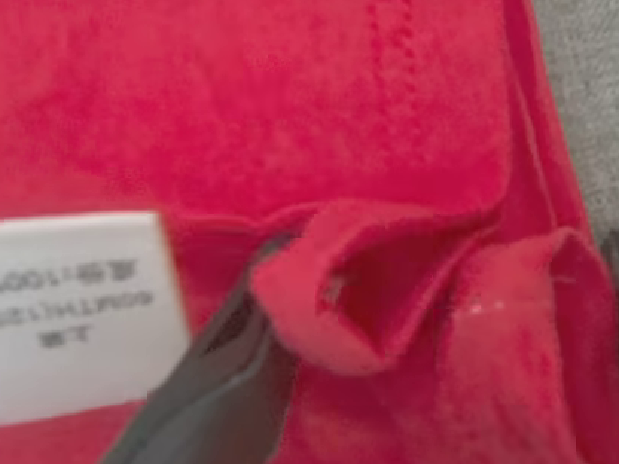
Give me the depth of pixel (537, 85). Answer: Roughly 9.6 cm.
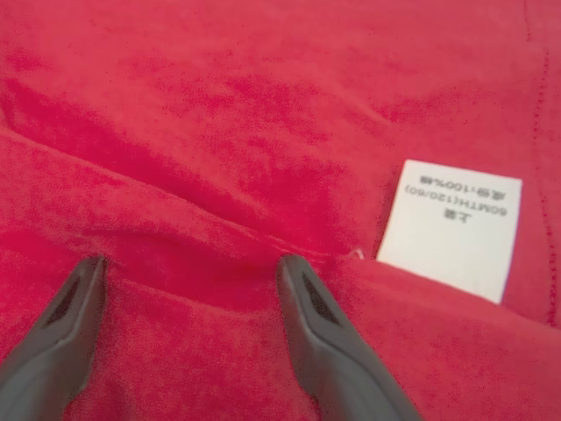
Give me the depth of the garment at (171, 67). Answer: Roughly 15.0 cm.
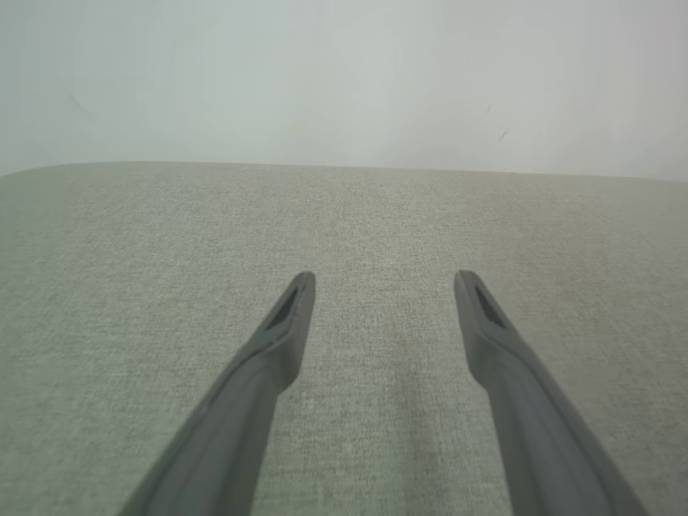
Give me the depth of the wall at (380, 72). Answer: Roughly 47.1 cm.
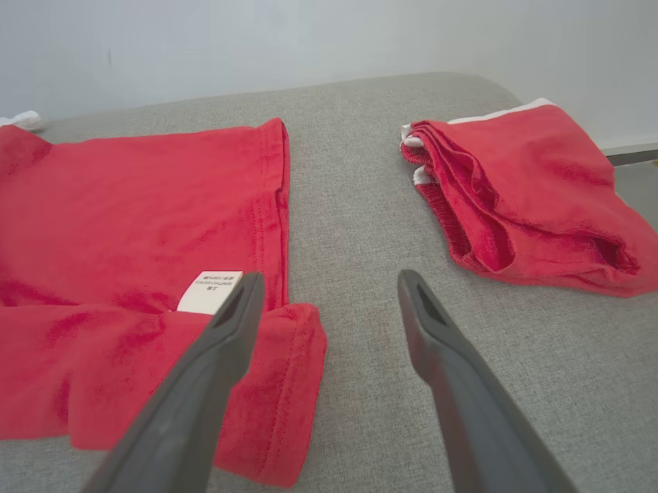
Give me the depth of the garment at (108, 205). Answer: Roughly 24.6 cm.
